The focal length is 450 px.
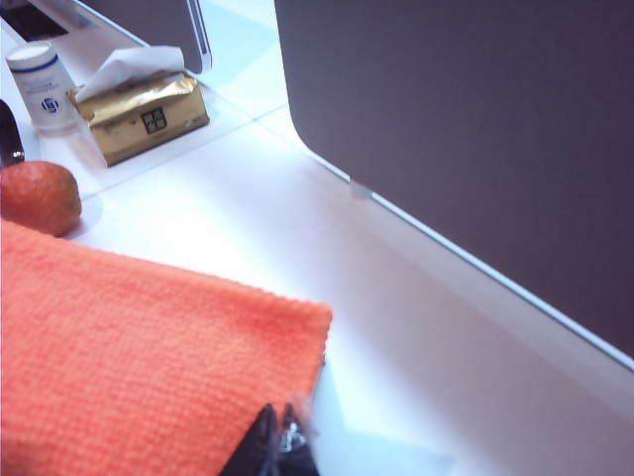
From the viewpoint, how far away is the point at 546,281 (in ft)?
1.04

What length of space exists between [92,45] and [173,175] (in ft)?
1.51

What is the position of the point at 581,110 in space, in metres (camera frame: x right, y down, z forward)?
(0.135, -0.066, 0.237)

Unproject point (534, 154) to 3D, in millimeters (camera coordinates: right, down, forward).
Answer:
(127, -49, 272)

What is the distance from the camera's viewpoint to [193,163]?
0.52 meters

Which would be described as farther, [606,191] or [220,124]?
[220,124]

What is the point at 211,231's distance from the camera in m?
0.44

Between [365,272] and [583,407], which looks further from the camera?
[365,272]

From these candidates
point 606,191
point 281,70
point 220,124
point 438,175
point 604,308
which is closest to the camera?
point 606,191

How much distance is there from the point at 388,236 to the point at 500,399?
0.17 metres

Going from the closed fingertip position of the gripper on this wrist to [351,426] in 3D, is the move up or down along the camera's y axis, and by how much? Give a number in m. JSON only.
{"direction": "down", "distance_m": 0.088}

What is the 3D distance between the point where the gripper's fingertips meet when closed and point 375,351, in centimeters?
25.0

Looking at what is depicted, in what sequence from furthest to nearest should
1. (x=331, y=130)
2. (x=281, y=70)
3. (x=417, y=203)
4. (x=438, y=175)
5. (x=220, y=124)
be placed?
(x=281, y=70) > (x=220, y=124) > (x=331, y=130) > (x=417, y=203) > (x=438, y=175)

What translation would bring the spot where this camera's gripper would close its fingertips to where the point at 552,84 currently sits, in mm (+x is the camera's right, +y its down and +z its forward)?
(132, -118, 146)

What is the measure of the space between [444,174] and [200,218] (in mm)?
244

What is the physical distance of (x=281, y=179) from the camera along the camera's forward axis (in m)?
0.49

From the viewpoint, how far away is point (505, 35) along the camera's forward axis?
0.812 feet

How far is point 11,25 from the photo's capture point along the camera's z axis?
35.74 inches

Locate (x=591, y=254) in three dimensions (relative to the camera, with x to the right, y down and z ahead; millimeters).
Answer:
(165, 11, 278)

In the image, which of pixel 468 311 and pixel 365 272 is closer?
pixel 468 311

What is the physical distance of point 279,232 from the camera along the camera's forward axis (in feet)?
1.42

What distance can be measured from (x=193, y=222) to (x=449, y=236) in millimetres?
246

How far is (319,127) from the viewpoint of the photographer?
0.44m

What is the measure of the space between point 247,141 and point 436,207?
0.27 m

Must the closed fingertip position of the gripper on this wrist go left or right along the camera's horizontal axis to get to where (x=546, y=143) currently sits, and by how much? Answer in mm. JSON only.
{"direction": "right", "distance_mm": 139}

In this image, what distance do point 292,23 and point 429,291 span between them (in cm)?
25.7

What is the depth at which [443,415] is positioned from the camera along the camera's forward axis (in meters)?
0.30
